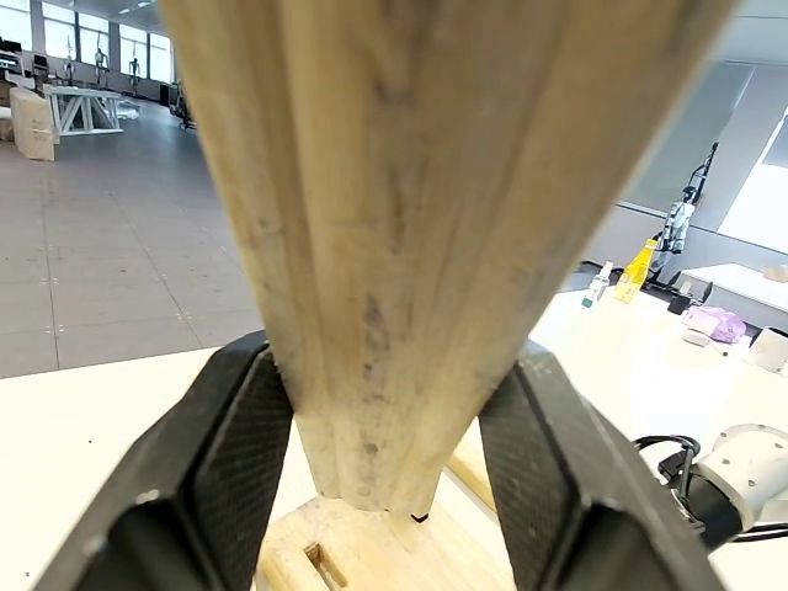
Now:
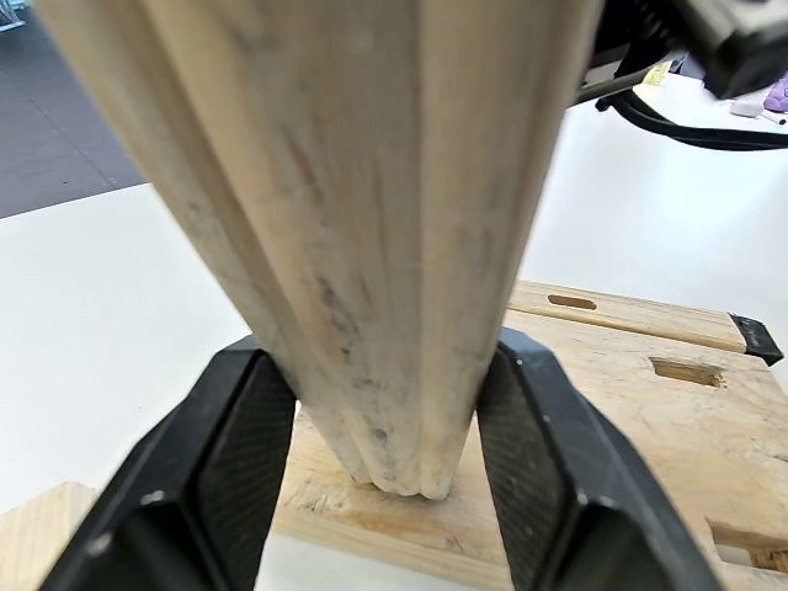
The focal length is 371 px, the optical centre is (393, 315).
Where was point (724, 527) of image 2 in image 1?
out of view
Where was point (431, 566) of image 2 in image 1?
out of view
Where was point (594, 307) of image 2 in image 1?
hidden
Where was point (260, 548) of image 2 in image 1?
on the gripper
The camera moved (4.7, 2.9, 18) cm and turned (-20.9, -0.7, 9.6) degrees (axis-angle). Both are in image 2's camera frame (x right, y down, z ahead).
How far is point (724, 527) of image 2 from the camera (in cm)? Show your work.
In image 1: out of view, so can't triangulate
Depth ≈ 11.3 cm
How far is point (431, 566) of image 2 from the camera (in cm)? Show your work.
In image 1: out of view, so can't triangulate
Depth ≈ 11.0 cm
